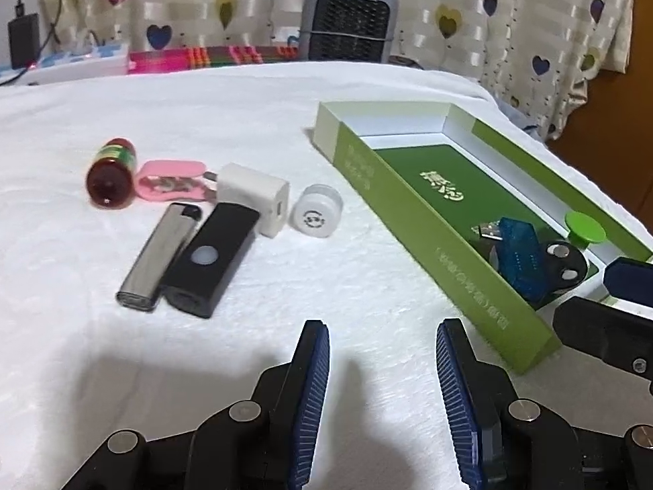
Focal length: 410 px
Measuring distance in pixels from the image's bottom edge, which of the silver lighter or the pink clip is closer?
the silver lighter
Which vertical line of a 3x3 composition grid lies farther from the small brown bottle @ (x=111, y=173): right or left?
right
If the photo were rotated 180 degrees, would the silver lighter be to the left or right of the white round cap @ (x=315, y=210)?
right
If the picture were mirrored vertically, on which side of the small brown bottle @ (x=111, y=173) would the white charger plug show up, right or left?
right
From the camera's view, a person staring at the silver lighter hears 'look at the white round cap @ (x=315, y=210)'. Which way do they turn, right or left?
right
